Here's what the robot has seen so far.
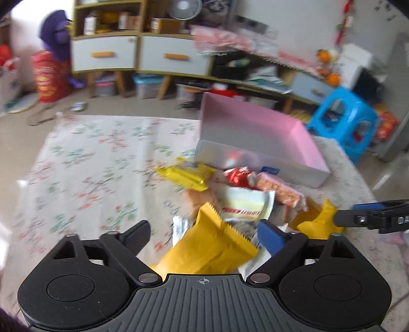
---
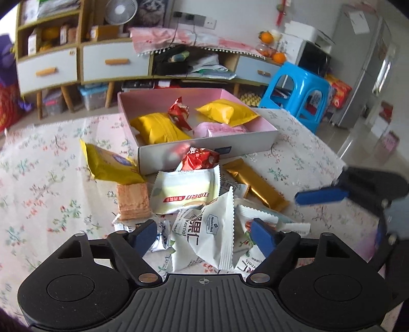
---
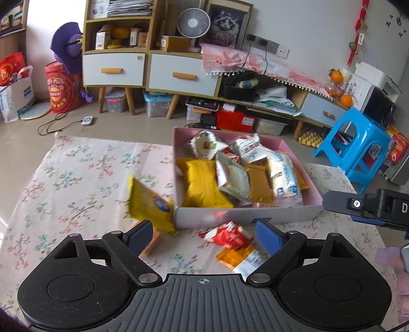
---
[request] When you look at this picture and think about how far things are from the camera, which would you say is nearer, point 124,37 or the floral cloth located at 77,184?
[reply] The floral cloth located at 77,184 is in front.
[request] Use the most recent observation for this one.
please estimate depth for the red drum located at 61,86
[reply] 849 mm.
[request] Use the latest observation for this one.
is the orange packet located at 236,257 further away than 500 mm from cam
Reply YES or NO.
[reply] NO
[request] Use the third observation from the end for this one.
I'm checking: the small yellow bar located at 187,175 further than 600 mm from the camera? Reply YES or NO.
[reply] NO
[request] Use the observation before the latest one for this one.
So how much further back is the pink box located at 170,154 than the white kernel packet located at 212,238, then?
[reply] 94 mm farther.
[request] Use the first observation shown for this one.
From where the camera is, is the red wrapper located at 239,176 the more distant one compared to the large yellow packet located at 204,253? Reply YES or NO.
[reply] YES
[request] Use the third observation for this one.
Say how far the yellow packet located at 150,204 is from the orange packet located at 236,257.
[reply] Best guess: 129 mm.
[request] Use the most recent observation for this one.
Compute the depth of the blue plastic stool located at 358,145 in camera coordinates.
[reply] That's 808 mm.
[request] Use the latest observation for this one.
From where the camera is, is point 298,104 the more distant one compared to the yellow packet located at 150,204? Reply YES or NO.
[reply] YES
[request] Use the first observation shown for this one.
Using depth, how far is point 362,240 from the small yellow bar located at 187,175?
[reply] Around 367 mm.
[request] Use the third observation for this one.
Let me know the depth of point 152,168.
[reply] It's about 333 mm away.
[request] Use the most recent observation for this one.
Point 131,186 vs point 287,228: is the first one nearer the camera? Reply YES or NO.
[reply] YES
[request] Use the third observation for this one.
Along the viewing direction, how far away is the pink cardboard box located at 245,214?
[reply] 250 mm.
